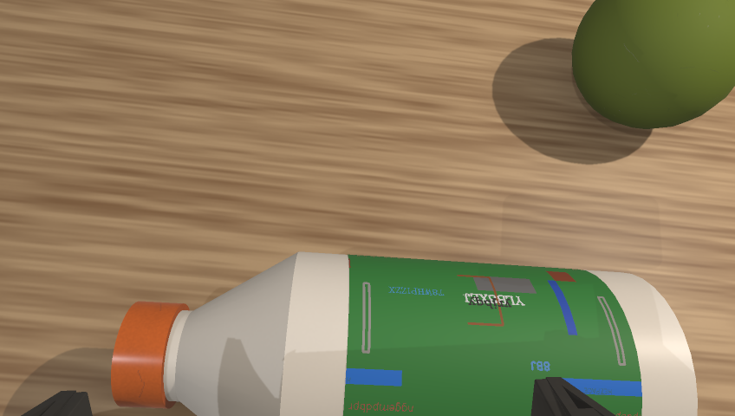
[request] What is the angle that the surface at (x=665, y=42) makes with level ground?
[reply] approximately 49°
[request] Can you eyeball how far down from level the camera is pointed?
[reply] approximately 67°
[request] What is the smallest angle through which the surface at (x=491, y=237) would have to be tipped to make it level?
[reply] approximately 0°
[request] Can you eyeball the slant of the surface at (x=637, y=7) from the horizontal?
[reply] approximately 49°
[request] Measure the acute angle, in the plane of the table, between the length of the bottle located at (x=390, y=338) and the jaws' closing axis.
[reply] approximately 4°
